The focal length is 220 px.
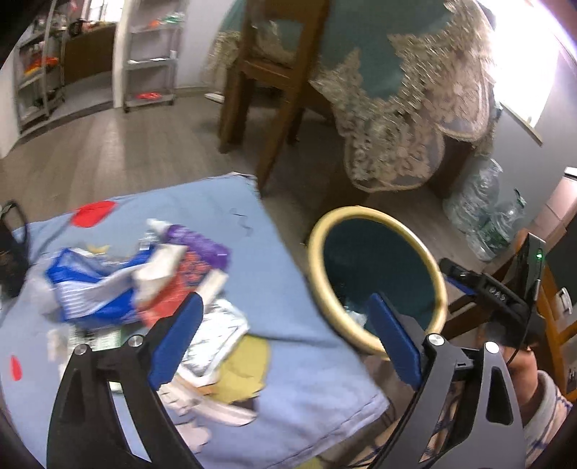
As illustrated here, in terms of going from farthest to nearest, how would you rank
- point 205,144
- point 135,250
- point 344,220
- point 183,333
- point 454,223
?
point 454,223, point 205,144, point 344,220, point 135,250, point 183,333

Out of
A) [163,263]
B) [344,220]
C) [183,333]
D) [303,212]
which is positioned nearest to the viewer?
[183,333]

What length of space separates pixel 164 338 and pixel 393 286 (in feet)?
1.49

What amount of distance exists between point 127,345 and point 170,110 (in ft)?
4.63

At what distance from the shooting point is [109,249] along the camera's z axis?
23.1 cm

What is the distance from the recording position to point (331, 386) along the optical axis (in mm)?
205

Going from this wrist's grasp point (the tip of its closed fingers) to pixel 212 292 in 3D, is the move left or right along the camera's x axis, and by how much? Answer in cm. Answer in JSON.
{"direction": "left", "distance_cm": 7.7}

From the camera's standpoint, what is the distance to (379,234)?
40.3 cm

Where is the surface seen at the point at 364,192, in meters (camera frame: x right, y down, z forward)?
(0.157, -0.088, 0.418)

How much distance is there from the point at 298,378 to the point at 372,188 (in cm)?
35.2

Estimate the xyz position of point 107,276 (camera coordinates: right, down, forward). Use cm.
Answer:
(-18.2, 4.1, 17.0)

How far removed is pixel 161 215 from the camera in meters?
0.29

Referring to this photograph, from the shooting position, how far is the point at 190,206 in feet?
1.04

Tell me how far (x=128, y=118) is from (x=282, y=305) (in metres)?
1.35

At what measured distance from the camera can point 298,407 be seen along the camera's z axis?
18.3 cm

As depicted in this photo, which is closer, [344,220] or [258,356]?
[258,356]

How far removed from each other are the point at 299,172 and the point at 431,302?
0.73 meters

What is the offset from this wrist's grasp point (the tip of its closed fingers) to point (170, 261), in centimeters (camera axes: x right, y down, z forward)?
(-10.5, -1.2, 5.2)

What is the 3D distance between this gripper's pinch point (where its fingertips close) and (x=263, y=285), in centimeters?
14.6

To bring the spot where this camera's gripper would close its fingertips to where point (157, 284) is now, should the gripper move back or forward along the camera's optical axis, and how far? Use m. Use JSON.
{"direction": "forward", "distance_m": 0.042}

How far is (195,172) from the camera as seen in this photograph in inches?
29.07

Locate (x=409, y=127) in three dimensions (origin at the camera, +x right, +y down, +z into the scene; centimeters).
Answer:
(20.2, -17.8, 29.0)

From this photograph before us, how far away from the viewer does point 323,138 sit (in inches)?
48.24

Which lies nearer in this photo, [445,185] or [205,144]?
[205,144]

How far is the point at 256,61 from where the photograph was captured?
0.55 meters

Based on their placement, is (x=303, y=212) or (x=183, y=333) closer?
(x=183, y=333)

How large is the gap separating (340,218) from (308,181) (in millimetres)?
563
